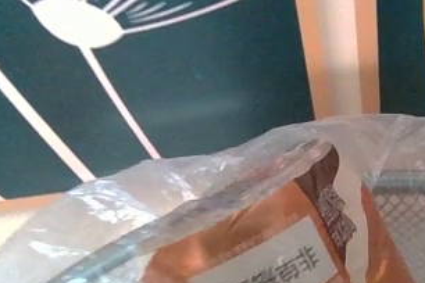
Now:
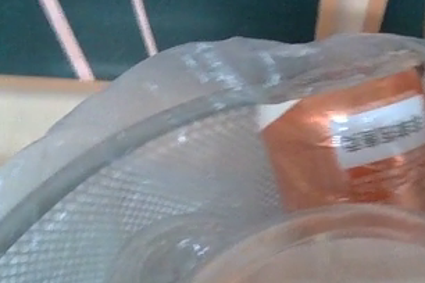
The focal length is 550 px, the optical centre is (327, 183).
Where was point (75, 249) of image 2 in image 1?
out of view
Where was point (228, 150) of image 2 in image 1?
out of view
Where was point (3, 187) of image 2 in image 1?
out of view
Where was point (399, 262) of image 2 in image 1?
out of view
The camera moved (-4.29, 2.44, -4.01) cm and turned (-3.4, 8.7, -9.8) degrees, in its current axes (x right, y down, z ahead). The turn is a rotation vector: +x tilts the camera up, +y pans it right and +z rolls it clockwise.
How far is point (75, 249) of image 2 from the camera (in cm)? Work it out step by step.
In image 1: out of view, so can't triangulate
Depth ≈ 15.2 cm
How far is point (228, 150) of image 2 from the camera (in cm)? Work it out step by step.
In image 1: out of view, so can't triangulate
Depth ≈ 17.4 cm
